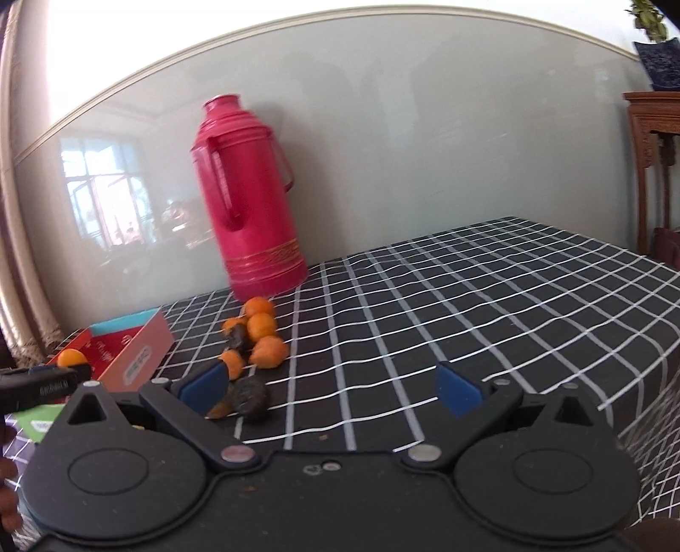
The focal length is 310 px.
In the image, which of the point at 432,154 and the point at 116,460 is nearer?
the point at 116,460

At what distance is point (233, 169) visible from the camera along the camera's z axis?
0.450 meters

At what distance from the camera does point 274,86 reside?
546 mm

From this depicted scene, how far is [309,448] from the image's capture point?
20.3 centimetres

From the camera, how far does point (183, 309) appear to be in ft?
1.855

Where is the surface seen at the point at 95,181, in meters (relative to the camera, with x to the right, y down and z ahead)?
(-0.563, -0.252, 0.561)

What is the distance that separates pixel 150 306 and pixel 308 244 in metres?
0.407

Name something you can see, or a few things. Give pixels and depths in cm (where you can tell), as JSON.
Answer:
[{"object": "tall red thermos", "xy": [246, 200], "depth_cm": 47.1}, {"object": "black checked tablecloth", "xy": [488, 306], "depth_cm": 32.3}, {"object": "box", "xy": [127, 357], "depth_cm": 30.7}, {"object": "wooden stand", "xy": [641, 159]}]

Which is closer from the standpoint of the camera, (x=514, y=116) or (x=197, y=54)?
(x=197, y=54)

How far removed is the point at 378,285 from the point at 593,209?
77.2cm

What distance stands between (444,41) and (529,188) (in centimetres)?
41.3

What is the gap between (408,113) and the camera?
1.914 feet

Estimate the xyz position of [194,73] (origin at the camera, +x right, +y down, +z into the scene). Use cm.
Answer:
(-29.9, -46.2, 51.6)

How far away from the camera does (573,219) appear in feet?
2.235

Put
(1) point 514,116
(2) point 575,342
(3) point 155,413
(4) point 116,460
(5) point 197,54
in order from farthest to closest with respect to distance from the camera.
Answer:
(1) point 514,116, (5) point 197,54, (2) point 575,342, (3) point 155,413, (4) point 116,460

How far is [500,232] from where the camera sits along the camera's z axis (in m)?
0.563

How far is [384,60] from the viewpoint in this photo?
542 mm

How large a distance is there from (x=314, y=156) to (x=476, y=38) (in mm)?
518
